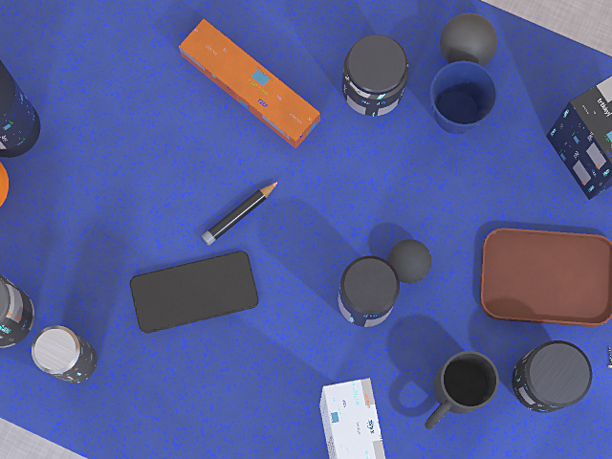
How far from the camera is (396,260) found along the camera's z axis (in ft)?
5.232

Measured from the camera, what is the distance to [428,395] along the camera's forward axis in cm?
161.1

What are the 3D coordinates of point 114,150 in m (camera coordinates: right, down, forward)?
(-0.234, -0.096, 1.667)

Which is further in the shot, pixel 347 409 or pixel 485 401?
pixel 485 401

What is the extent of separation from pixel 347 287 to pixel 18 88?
43.8 centimetres

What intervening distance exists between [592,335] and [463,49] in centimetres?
37.4

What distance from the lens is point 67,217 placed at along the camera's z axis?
1651mm

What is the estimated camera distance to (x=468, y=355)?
154.9cm

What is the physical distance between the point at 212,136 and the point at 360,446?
50.9cm

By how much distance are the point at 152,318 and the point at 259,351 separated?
13.3 centimetres

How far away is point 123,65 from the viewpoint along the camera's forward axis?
66.46 inches

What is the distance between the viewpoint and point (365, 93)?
5.240 ft

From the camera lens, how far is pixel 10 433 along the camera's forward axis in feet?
7.523

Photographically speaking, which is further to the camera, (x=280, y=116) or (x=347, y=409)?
(x=280, y=116)

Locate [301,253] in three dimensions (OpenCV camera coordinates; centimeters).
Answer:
(-0.5, 2.9, 164.3)

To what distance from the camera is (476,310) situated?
5.348 ft

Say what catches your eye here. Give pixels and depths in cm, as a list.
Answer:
- cup (463, 96): 167.7 cm

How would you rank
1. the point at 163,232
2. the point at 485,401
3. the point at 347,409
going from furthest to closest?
the point at 163,232
the point at 485,401
the point at 347,409
